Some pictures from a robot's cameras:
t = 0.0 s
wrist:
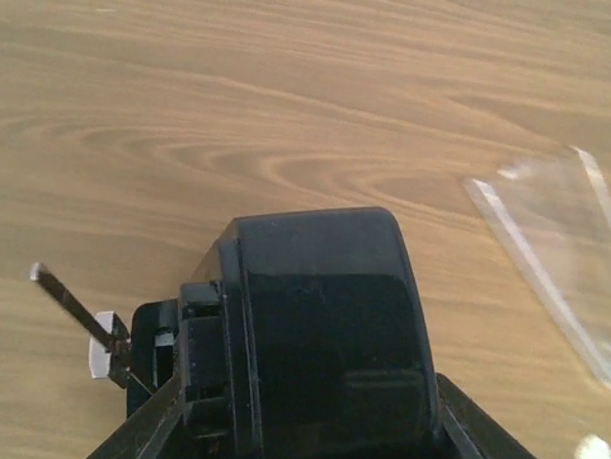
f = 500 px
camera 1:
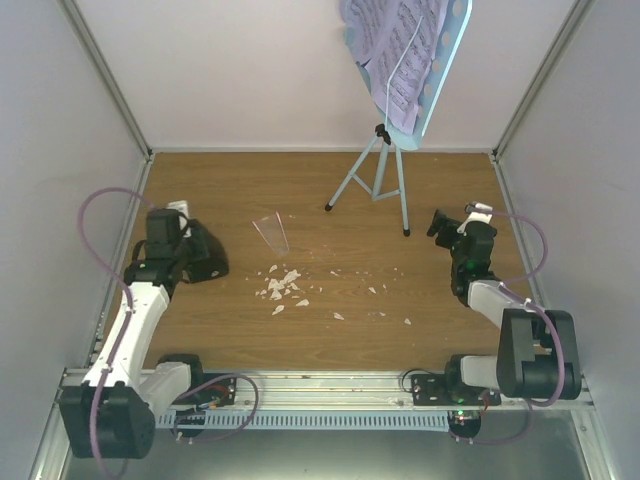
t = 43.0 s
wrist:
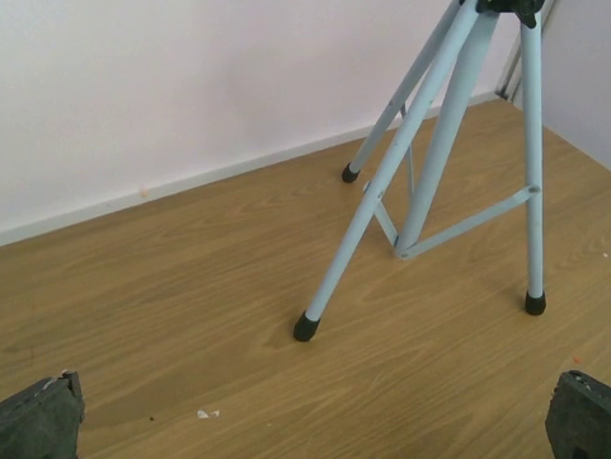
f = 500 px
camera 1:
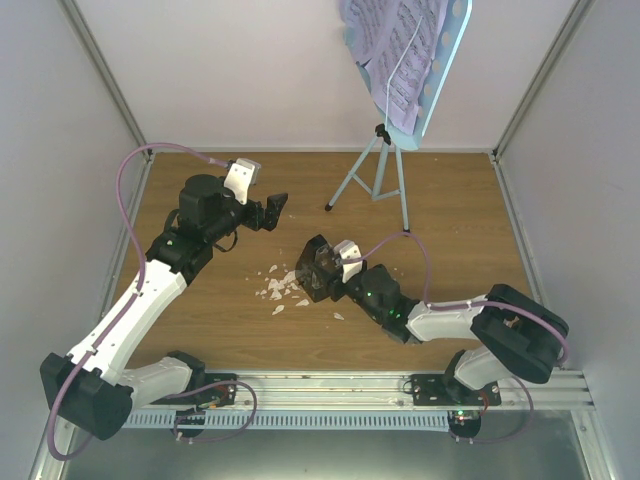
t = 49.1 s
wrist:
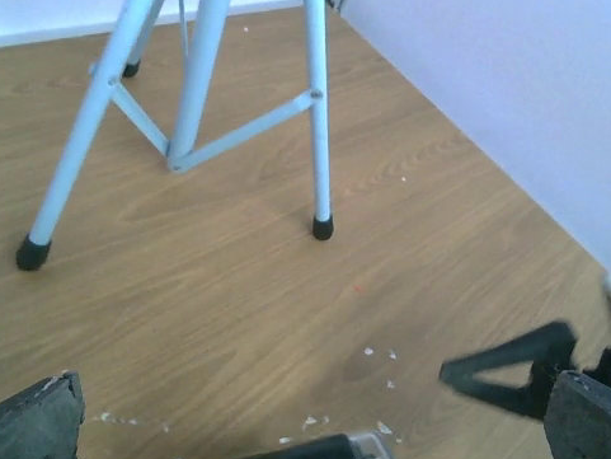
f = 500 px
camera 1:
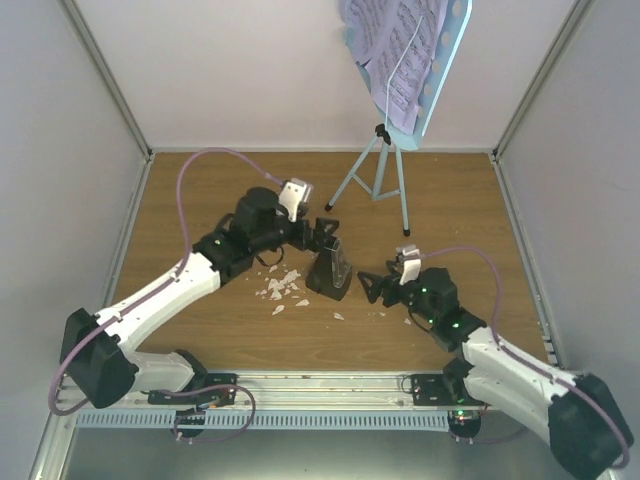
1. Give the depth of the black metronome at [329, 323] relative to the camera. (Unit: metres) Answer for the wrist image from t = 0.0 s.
approximately 0.080 meters
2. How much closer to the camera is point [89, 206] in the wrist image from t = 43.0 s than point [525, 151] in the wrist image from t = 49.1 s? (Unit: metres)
0.111 meters
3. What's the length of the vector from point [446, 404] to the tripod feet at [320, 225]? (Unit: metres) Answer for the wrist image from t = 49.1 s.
approximately 0.184 meters
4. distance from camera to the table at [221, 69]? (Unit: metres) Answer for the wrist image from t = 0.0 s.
approximately 0.320 meters
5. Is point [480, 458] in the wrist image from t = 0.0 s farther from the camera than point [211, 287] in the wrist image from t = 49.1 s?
no
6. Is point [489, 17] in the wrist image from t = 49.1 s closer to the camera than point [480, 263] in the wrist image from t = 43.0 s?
no
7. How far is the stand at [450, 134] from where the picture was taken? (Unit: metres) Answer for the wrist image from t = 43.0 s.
approximately 0.411 meters
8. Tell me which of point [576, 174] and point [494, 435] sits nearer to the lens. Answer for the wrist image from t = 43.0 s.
point [494, 435]
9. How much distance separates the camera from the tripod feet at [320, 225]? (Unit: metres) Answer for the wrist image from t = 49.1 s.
approximately 0.449 meters
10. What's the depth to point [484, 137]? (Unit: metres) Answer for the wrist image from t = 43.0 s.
approximately 0.726 meters
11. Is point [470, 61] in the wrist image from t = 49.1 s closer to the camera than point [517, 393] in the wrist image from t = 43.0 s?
no
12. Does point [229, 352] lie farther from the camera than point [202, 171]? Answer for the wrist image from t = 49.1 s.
no
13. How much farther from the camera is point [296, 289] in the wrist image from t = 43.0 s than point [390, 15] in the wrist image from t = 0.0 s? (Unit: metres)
0.145 meters
